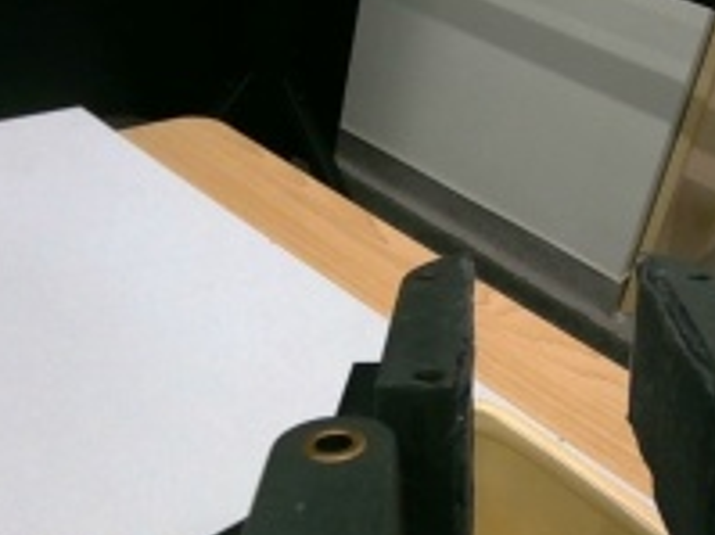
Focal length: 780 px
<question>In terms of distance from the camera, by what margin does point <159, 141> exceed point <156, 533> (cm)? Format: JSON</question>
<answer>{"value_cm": 29.7}</answer>
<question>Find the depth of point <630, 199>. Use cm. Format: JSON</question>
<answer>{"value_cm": 142.5}</answer>
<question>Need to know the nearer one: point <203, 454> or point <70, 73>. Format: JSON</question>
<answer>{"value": "point <203, 454>"}</answer>
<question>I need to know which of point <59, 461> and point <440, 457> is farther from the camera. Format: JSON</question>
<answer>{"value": "point <59, 461>"}</answer>
